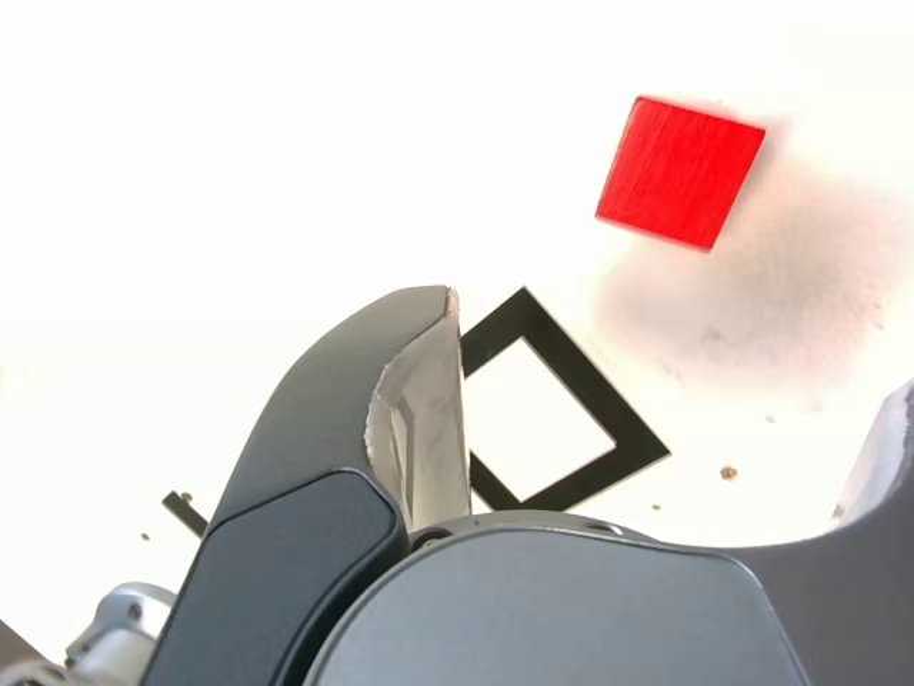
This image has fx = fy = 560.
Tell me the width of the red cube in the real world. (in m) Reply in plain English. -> About 0.041 meters.
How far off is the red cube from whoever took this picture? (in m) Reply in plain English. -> Looks like 0.178 meters.
